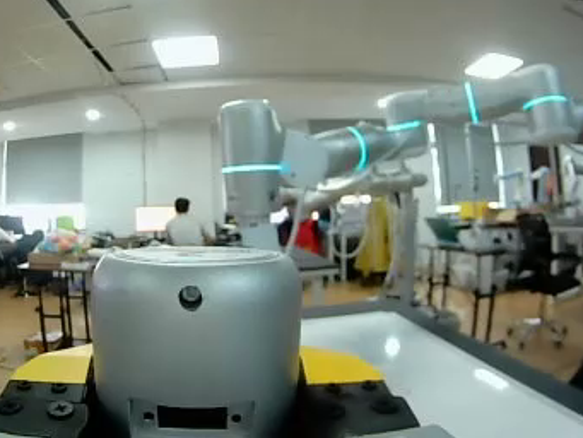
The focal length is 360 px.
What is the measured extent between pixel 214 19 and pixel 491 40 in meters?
2.934

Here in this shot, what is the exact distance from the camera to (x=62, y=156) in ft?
14.459

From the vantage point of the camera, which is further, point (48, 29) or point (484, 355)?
point (48, 29)

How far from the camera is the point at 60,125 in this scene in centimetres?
422.3

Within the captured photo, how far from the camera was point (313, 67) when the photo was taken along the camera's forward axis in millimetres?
3929

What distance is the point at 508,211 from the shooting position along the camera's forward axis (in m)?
3.962

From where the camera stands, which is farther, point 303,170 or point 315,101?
point 315,101

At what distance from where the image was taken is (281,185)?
614mm

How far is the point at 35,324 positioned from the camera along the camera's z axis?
8.776 feet

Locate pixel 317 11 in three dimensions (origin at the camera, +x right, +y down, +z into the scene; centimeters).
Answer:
(30.0, -172.0, 269.9)

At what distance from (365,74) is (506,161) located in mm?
2571

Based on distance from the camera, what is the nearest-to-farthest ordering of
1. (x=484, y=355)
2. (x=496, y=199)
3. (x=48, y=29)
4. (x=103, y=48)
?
(x=484, y=355) → (x=48, y=29) → (x=103, y=48) → (x=496, y=199)

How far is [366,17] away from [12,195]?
17.179ft

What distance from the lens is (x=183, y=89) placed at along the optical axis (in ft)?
12.859

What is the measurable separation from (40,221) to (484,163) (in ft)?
21.307

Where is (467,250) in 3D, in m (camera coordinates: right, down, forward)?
(1.167, 0.217, 2.173)

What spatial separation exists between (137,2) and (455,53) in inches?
132.99

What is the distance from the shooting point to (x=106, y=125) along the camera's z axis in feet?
14.820

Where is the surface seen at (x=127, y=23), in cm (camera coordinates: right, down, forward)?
(-127.4, -162.0, 242.7)

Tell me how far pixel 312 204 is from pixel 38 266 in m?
1.665

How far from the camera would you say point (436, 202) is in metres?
4.901

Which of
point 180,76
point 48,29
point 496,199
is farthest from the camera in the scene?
point 496,199

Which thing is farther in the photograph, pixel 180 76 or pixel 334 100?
pixel 334 100
